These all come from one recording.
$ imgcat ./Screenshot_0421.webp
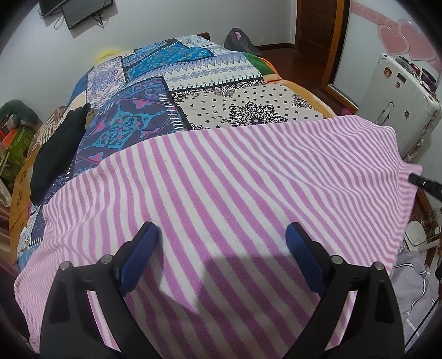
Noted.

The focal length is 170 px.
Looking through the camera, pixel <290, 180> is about 0.136 m away.
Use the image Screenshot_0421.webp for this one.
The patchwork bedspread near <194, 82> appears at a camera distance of 0.316 m.
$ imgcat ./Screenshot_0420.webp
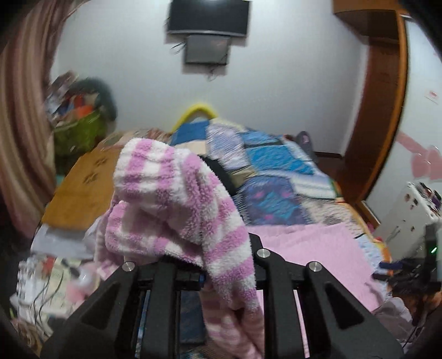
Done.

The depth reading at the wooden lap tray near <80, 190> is 0.506 m.
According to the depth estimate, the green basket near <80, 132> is 1.029 m from the camera.
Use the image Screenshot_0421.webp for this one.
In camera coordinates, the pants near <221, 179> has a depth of 0.129 m.
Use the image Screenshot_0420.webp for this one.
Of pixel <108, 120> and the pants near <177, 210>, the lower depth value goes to the pants near <177, 210>.
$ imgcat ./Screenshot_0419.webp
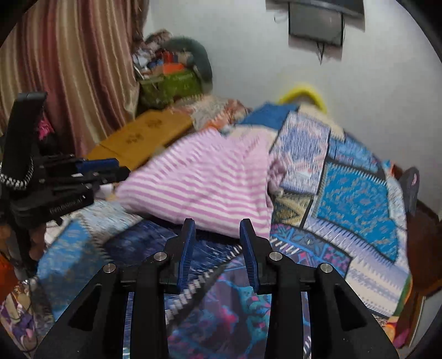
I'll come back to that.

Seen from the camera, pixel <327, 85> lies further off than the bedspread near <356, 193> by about 0.610 m.
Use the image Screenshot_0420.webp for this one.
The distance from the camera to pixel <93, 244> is 0.349 m.
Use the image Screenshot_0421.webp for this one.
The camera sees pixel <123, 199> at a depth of 0.130 m.
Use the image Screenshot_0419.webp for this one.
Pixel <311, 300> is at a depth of 0.058 m.
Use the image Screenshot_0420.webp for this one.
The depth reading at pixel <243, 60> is 1.332 m.
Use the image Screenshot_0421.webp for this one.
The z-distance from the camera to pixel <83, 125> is 0.266 m.
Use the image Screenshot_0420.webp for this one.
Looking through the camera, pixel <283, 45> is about 1.243 m away.
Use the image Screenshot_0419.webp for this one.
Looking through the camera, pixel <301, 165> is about 0.450 m away.
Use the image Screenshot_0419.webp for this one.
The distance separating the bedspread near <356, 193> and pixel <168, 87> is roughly 1.476 m.
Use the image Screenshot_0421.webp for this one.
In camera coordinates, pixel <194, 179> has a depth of 0.129 m.
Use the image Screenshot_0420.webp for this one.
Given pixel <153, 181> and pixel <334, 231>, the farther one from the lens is pixel <334, 231>.
